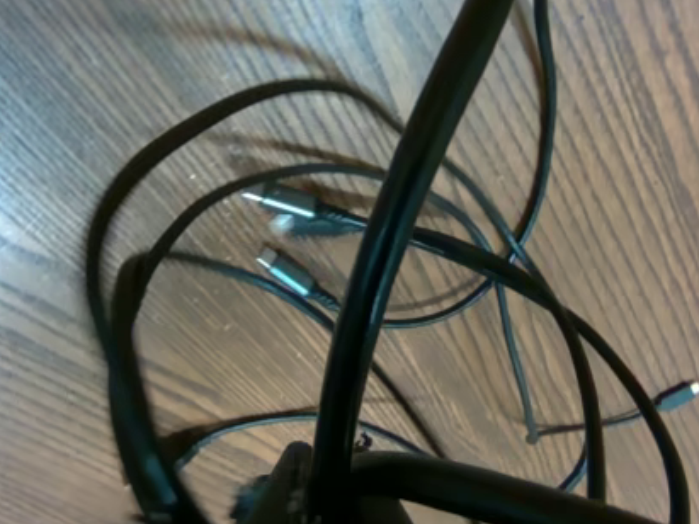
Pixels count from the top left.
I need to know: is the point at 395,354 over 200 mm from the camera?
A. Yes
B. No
A
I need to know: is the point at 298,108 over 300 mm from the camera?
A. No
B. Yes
A
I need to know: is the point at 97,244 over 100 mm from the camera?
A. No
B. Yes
B
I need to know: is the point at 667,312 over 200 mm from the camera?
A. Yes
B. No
A
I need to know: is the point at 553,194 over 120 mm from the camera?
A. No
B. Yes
B
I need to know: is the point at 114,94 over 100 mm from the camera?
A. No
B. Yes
B
